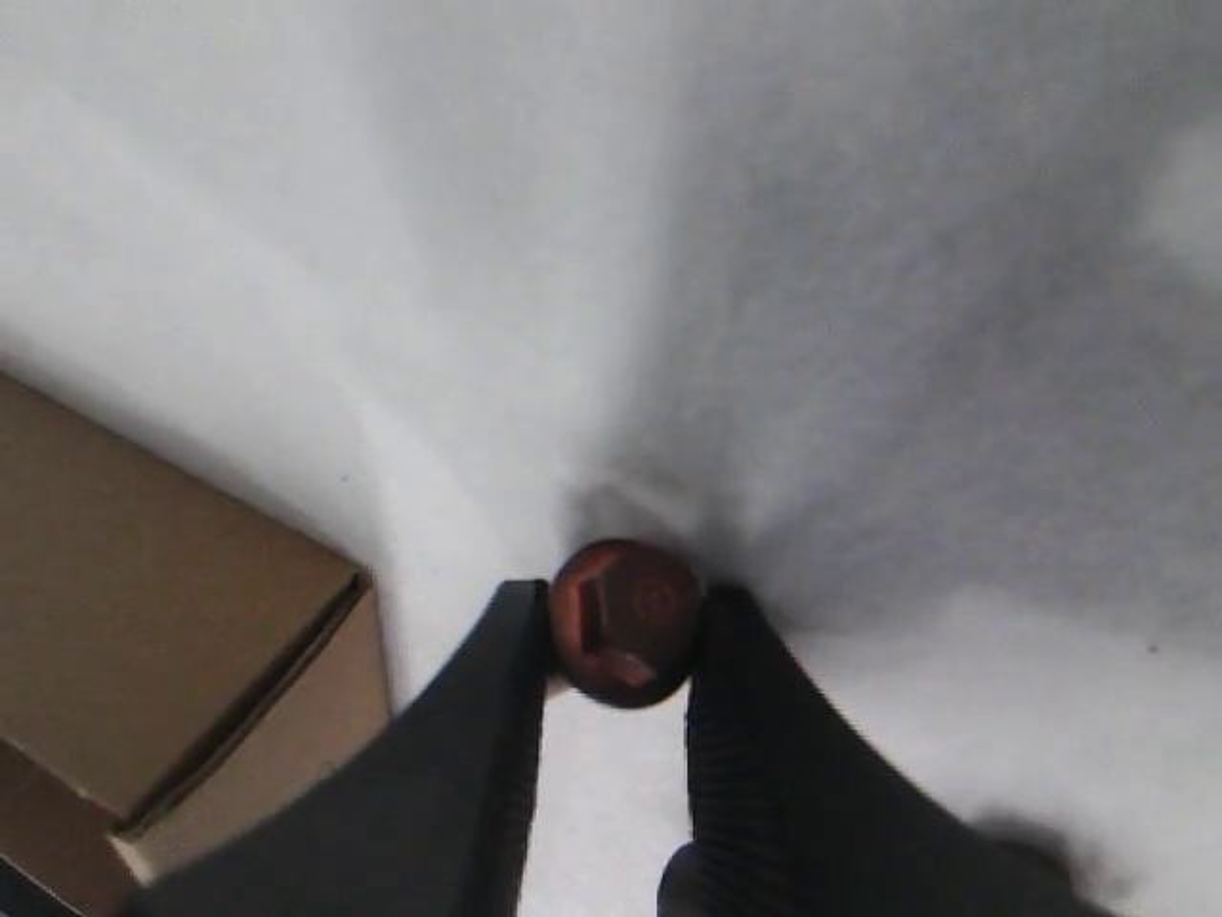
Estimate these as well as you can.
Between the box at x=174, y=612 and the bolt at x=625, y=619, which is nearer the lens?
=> bolt
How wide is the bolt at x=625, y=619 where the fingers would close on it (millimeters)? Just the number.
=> 17
